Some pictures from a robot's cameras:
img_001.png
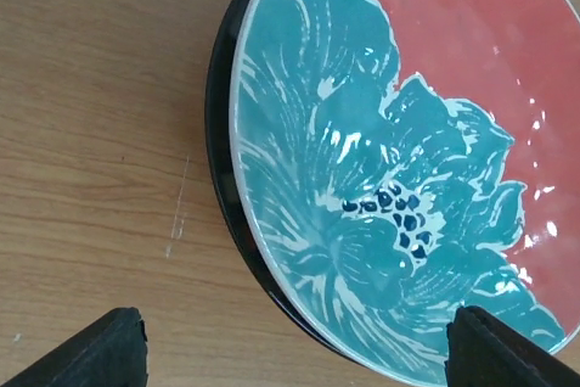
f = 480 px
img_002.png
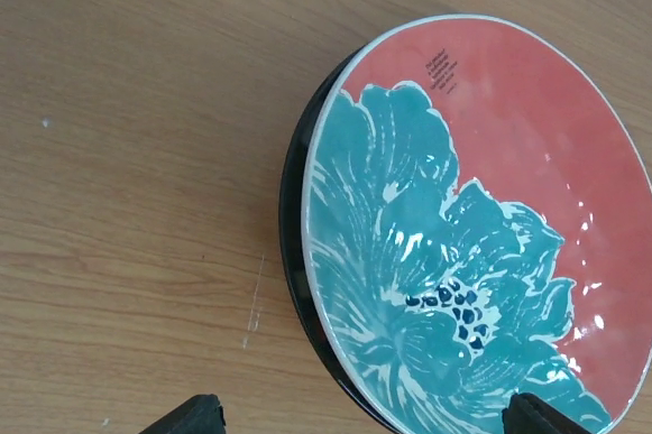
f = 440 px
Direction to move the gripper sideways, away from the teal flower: left.
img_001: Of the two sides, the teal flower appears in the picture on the right.
